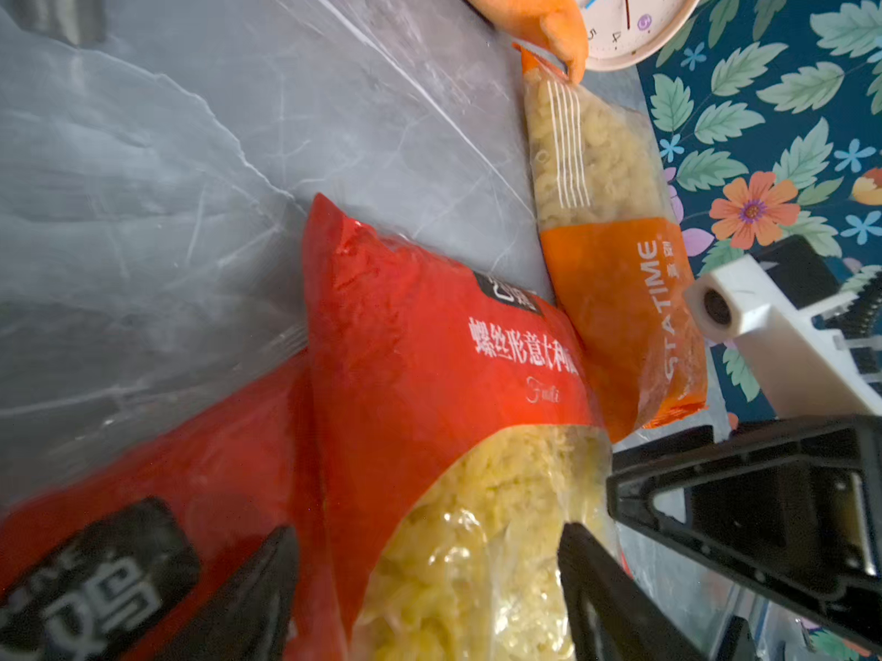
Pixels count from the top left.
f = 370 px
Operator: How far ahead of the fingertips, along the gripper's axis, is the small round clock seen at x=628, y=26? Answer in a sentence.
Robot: Only counting the approach direction, the small round clock seen at x=628, y=26 is forward of the fingertip plane by 31.2 cm.
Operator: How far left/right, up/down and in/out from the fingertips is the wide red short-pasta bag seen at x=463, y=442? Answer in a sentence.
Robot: In the tool frame, the wide red short-pasta bag seen at x=463, y=442 is offset from the fingertips by 1.1 cm right, 0.4 cm up and 3.2 cm forward.
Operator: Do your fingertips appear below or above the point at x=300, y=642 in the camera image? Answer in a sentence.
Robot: The fingertips appear above the point at x=300, y=642 in the camera image.
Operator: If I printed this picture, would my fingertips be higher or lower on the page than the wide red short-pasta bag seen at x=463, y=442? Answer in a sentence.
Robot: The fingertips are lower in the picture.
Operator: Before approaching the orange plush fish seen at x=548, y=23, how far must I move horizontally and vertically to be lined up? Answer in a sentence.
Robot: To line the gripper up with the orange plush fish seen at x=548, y=23, it should move 7.5 cm right and 14.7 cm up.
